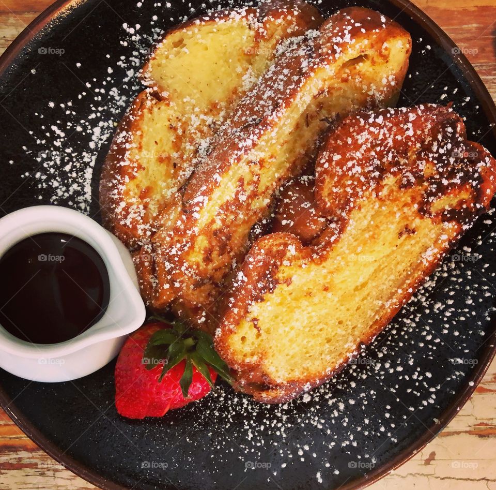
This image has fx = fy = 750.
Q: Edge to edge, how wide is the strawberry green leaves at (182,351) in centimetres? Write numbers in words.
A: four centimetres
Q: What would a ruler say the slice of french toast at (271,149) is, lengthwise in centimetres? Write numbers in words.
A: sixteen centimetres
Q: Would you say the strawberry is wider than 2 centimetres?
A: yes
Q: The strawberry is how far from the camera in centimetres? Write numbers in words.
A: thirty-one centimetres
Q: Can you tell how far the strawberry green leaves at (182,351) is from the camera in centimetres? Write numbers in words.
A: thirty-one centimetres
